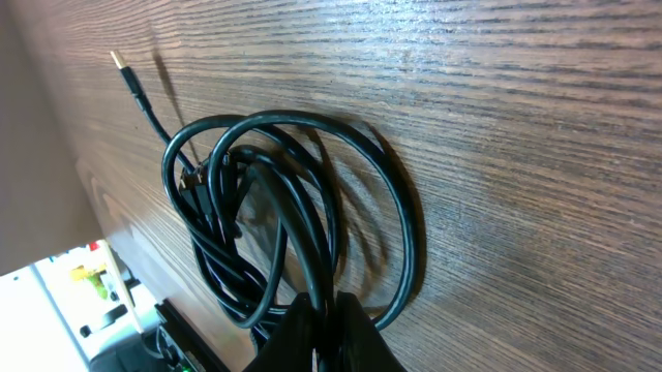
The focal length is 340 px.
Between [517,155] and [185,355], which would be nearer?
[517,155]

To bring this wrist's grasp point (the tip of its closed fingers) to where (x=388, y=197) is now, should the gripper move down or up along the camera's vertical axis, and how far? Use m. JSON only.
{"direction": "up", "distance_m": 0.030}

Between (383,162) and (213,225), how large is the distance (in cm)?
11.2

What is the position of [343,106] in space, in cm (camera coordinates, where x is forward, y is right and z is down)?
(12.7, 0.6, -3.0)

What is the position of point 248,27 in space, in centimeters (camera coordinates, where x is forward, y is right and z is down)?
(15.0, -3.5, -7.1)

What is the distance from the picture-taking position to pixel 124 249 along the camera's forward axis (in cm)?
64.7

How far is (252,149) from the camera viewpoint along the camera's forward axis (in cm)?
16.8

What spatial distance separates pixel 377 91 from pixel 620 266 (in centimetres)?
8.3

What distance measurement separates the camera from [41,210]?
27.73 inches

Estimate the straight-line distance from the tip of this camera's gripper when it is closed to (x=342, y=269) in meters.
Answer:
0.07

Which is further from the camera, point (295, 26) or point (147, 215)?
point (147, 215)

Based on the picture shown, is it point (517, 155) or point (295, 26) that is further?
point (295, 26)

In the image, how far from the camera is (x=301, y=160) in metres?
0.15

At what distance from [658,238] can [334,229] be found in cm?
10.6

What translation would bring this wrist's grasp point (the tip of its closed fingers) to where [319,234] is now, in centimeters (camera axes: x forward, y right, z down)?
(4.7, -0.3, -1.4)

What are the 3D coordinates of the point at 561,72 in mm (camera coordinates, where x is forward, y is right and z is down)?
(77, 54, -26)

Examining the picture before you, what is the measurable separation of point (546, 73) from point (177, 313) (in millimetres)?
545

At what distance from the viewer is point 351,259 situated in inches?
6.21

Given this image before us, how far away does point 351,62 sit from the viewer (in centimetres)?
11.8

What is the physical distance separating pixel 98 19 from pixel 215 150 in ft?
0.73

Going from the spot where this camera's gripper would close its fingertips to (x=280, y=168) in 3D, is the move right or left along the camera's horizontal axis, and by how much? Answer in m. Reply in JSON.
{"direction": "left", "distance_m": 0.022}

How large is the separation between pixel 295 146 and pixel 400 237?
5.9 cm

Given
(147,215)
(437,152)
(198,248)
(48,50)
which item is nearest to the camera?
(437,152)

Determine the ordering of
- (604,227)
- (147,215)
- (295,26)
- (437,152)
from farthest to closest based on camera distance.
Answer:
(147,215) → (295,26) → (437,152) → (604,227)

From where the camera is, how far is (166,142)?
252mm

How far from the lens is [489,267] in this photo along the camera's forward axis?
0.355 feet

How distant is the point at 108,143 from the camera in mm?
419
